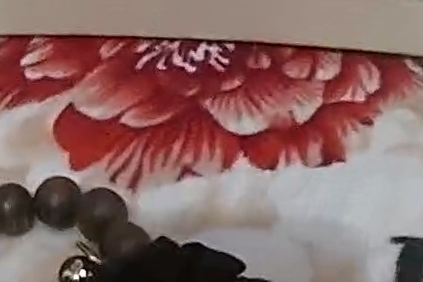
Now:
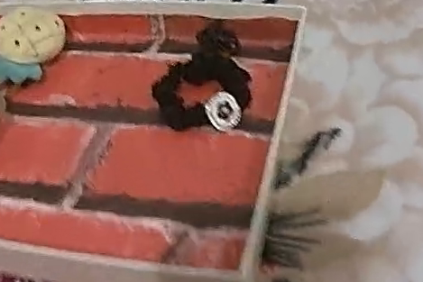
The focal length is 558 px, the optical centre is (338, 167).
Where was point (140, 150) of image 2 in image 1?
out of view
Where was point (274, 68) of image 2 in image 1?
out of view
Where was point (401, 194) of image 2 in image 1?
out of view
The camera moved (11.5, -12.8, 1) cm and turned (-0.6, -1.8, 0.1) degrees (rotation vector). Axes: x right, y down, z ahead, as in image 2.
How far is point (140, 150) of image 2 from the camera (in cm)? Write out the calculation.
Same point in image 1: out of view, so can't triangulate
Depth by eye ≈ 33.6 cm
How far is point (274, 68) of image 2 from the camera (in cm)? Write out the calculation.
Same point in image 1: out of view, so can't triangulate
Depth by eye ≈ 40.1 cm
